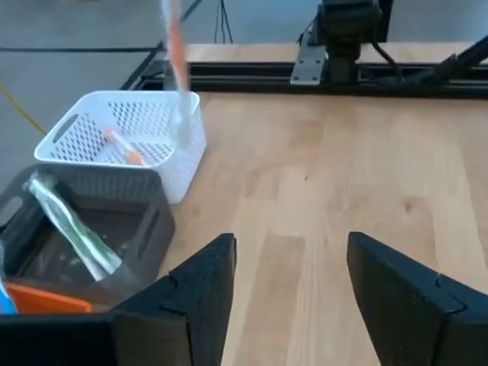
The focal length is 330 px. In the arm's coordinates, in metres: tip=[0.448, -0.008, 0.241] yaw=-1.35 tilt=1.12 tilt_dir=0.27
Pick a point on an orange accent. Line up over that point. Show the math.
Orange accent: pixel (36, 301)
Going straight down, the gripper lands: below the picture
Error right in the picture ≈ -0.249 m
Error up in the picture ≈ 0.077 m
Picture right, in the arm's axes = (cos(yaw), sin(yaw)) = (cos(-1.35), sin(-1.35)) = (0.219, -0.976)
Picture up, in the arm's axes = (-sin(yaw), cos(yaw)) = (0.976, 0.219)
Move = error right × picture right + error up × picture up = -0.249 × (0.219, -0.976) + 0.077 × (0.976, 0.219) = (0.021, 0.260) m
Target = tip + move = (0.448, -0.008) + (0.021, 0.260) = (0.469, 0.252) m
Distance to move = √(0.021² + 0.260²) = 0.261 m
Already lined up (within 0.02 m)? 0.261 ≥ 0.02, so no
